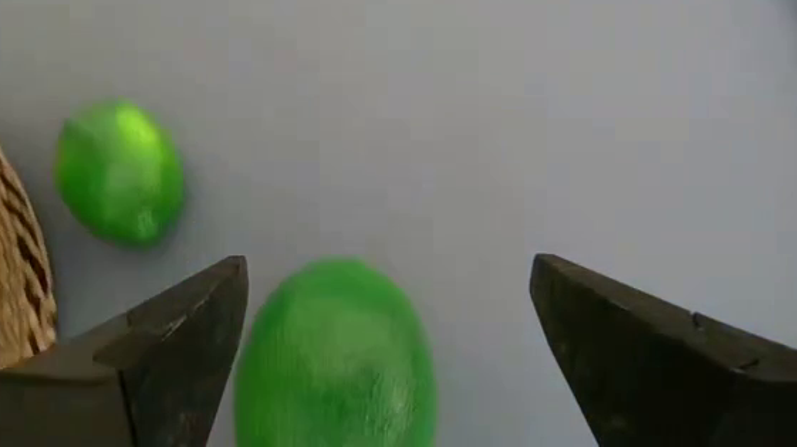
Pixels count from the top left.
If a right-to-left scan line sweeps across the photo, does it pass the gripper after or before the green lime located at (120, 179)? Answer: before
Viewed in portrait after an anticlockwise quarter-turn, does the green lime located at (120, 179) lie toward the bottom or top? Answer: bottom
